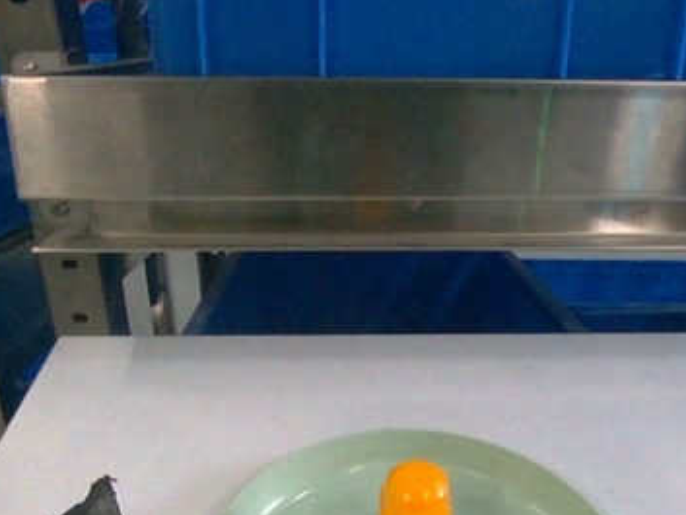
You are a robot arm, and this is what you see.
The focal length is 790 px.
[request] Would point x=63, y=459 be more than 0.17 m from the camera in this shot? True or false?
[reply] True.
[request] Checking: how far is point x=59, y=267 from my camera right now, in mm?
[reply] 602 mm from the camera.
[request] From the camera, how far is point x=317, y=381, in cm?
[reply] About 48.2 cm from the camera.
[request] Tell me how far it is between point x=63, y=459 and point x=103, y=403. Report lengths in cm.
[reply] approx 5.6 cm
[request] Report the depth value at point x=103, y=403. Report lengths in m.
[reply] Around 0.465 m.
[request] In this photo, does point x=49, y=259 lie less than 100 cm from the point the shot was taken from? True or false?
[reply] True.
